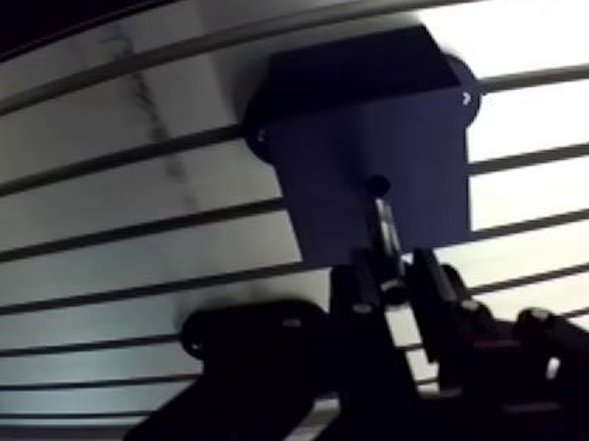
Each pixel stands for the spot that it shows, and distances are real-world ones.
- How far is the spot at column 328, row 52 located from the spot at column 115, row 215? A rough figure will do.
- 0.16 m
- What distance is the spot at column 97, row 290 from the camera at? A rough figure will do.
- 0.35 m
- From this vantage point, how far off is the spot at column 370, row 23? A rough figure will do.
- 0.24 m
